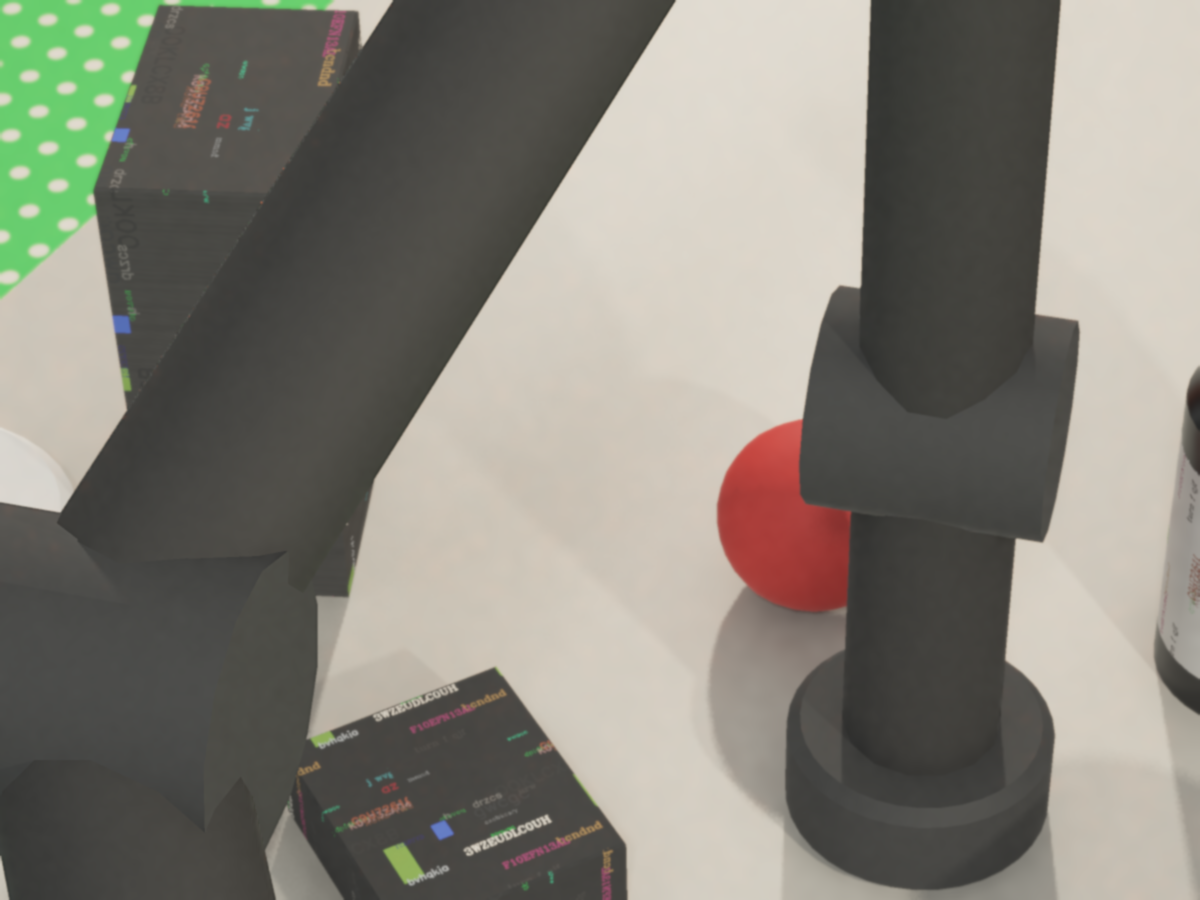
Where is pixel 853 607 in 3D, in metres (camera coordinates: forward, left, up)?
(0.902, -0.072, -0.045)

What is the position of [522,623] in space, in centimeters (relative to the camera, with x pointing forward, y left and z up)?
(102.6, 2.5, -5.6)

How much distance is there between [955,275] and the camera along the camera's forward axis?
2.625 feet

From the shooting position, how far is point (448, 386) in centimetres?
111.7

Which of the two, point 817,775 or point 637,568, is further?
point 637,568

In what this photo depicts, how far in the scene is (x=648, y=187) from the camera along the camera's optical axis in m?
1.205

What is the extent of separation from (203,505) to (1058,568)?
1.694 ft

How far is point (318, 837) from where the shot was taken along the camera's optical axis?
0.940 meters

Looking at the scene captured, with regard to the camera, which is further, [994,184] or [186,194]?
[186,194]

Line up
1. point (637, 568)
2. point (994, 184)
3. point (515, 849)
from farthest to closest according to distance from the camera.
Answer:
point (637, 568) → point (515, 849) → point (994, 184)

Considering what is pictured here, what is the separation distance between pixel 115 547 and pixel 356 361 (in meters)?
0.056

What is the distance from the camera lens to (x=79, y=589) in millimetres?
567

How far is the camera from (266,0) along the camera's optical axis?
2.780m

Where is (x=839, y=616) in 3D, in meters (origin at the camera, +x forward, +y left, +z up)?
(1.025, -0.077, -0.054)

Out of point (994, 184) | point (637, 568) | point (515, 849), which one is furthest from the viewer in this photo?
point (637, 568)

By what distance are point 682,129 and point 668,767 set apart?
1.117 ft

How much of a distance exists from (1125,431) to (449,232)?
54.5cm

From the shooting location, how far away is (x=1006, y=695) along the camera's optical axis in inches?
37.29

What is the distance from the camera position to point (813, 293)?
115.3cm

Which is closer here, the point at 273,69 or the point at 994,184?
the point at 994,184

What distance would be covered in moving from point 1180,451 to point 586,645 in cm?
20.1

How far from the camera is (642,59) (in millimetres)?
1270

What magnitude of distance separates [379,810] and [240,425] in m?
0.365
